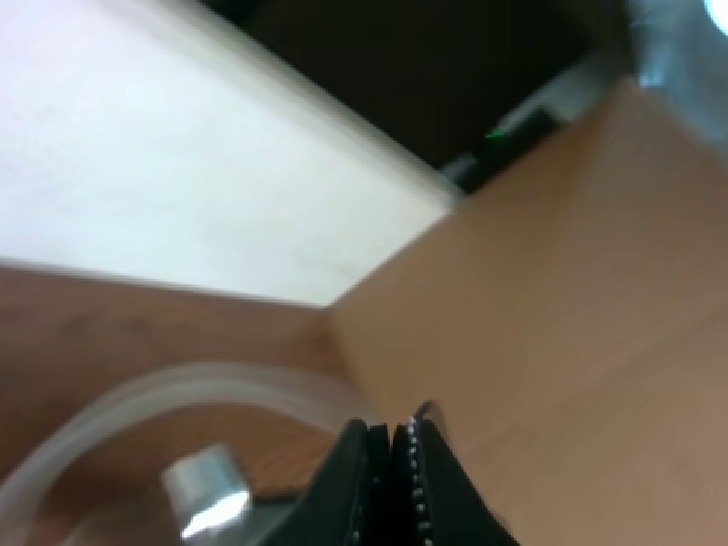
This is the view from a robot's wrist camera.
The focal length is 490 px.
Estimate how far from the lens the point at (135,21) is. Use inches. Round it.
roughly 18 inches

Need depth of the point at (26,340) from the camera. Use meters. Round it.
roughly 0.57 meters

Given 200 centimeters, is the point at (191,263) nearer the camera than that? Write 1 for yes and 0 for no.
1

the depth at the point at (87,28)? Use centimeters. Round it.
roughly 43 centimeters

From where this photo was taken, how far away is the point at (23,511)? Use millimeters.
roughly 470 millimeters

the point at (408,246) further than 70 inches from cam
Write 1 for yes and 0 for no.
0

